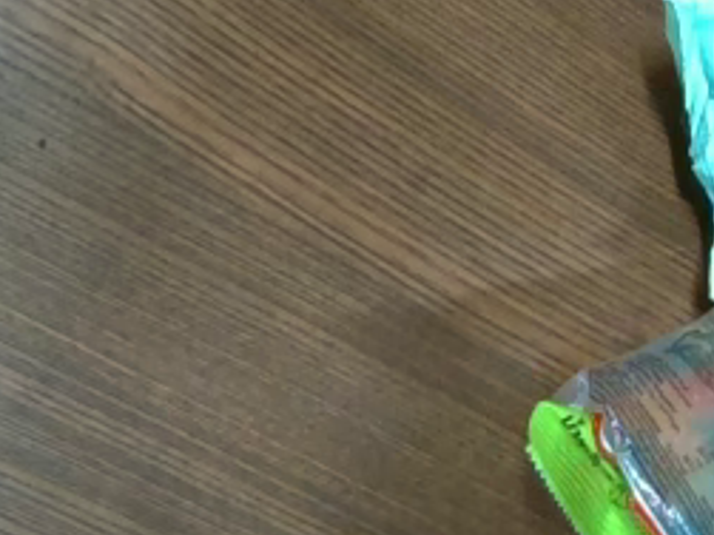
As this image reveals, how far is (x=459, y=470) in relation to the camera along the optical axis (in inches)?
9.99

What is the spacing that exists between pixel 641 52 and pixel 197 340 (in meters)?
0.146

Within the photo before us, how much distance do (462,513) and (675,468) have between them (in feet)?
0.196

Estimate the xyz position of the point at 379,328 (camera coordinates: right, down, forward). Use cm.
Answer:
(0.5, 1.6, 24.9)

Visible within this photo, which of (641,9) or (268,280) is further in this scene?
(641,9)

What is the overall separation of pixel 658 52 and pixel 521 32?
0.040 metres

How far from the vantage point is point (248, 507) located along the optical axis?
0.241 metres

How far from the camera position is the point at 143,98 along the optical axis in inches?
9.23

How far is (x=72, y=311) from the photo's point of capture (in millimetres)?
230

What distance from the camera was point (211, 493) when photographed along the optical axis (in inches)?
9.39

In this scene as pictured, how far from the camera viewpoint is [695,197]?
0.269 meters

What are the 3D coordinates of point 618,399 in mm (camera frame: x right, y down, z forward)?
(61, 31, 224)

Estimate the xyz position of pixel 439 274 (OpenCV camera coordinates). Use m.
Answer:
(0.021, 0.002, 0.252)

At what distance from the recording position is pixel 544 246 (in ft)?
0.851

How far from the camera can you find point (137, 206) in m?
0.234

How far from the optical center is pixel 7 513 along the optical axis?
227 millimetres

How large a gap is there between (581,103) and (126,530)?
16.8 centimetres

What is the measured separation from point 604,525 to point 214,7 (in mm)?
162

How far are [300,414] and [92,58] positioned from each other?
107 mm

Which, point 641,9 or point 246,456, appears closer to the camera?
point 246,456

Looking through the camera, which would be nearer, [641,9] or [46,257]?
[46,257]
